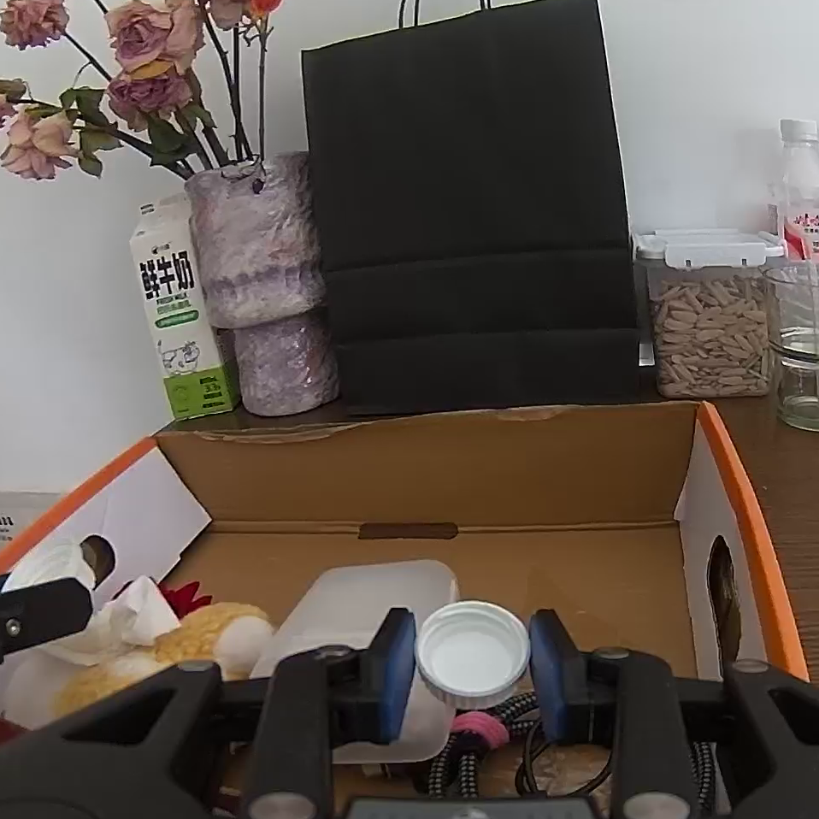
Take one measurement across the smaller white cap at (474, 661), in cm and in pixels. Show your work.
Real size ≈ 2.5 cm
Opposite edges: (469, 600), (478, 710)
Apparent size = √((478 - 469)² + (710 - 600)²) = 110 px
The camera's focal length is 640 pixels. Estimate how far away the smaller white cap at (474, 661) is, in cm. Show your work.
Depth = focal length · real size / apparent size = 640 · 2.5 / 110 = 14.5 cm
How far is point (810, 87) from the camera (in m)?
0.426
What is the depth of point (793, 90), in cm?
43.2
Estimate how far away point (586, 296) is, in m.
0.460
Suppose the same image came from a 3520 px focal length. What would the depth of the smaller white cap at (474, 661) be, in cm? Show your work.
Depth = focal length · real size / apparent size = 3520 · 2.5 / 110 = 80.0 cm
